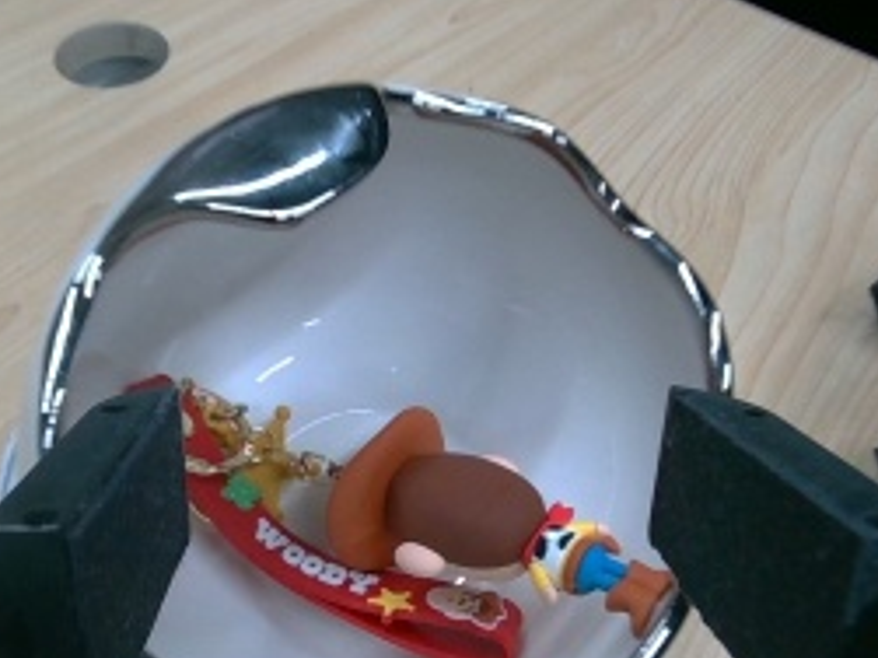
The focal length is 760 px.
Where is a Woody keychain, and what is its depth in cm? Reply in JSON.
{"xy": [439, 523], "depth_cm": 15.7}
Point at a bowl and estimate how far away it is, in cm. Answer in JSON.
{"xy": [379, 253], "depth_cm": 19.1}
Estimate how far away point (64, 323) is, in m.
0.116
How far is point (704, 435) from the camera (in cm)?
9.0
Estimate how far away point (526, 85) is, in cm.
33.2
